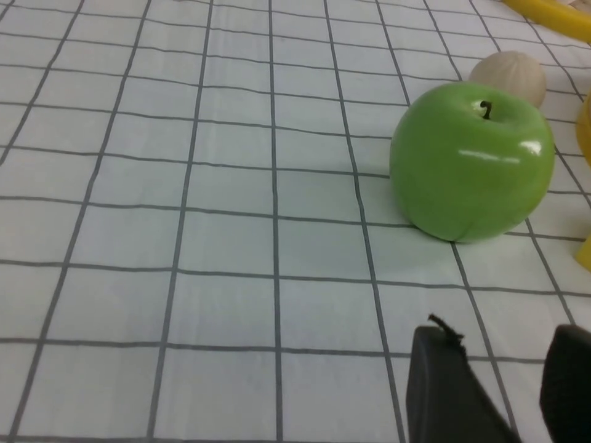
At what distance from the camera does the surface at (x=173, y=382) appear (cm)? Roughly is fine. 22 cm
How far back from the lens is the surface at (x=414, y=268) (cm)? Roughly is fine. 28 cm
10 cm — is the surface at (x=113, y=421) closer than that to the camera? no
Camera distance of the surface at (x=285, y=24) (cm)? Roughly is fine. 45 cm
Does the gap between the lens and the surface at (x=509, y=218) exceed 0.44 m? no
